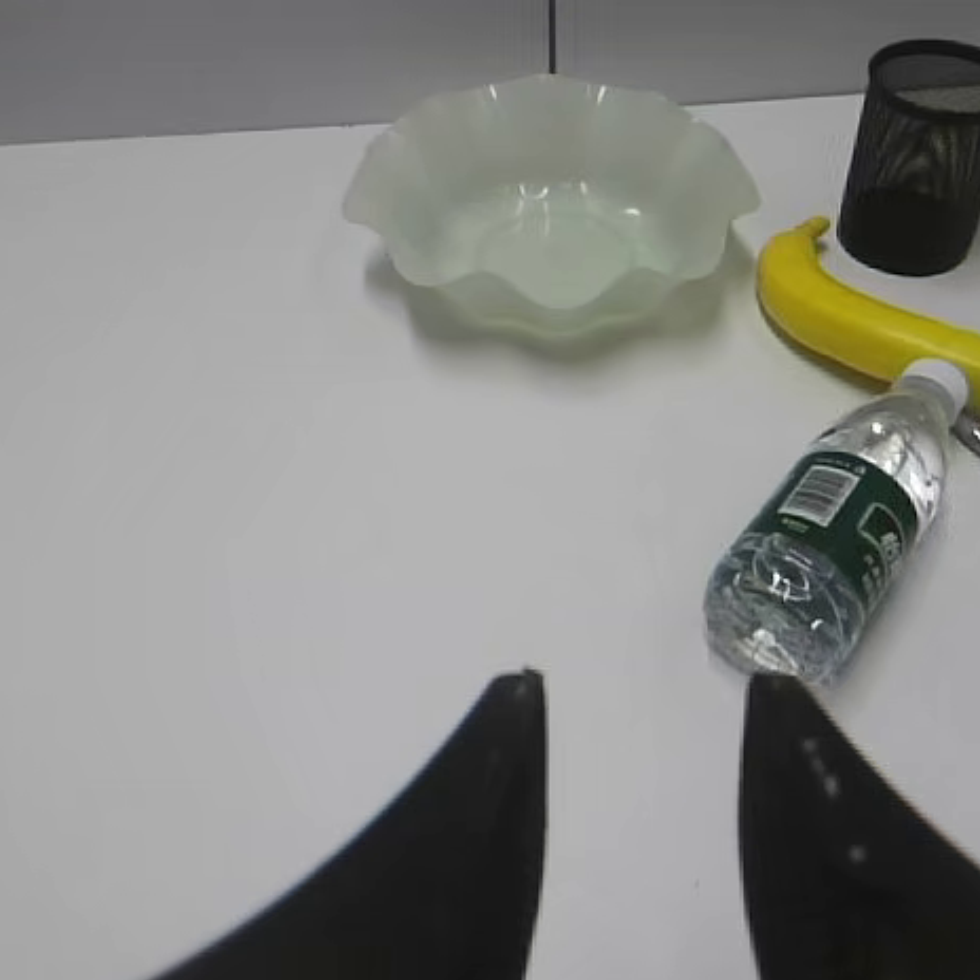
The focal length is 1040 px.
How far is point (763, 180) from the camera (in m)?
0.656
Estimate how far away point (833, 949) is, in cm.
7.6
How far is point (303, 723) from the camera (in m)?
0.384
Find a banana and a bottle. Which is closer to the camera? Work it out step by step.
Banana: at (833, 317), depth ≈ 51.3 cm
Bottle: at (795, 592), depth ≈ 36.4 cm
Comparison: 36.4 < 51.3
Answer: bottle
